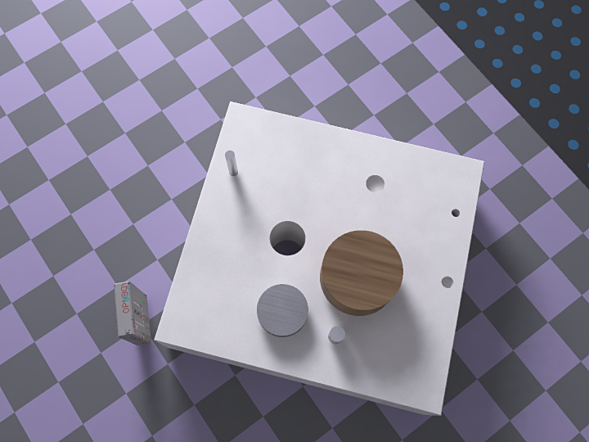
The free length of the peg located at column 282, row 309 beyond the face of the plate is 0.010m.
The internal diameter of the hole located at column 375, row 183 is 0.013m.
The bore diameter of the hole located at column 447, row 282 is 0.008m.
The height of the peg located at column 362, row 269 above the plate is 0.025m.
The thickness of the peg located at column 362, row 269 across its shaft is 0.051m.
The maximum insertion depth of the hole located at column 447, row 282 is 0.005m.
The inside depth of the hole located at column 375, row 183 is 0.004m.
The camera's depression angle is 73°.
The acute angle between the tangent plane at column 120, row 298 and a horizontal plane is 1°.
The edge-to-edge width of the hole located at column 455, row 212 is 0.006m.
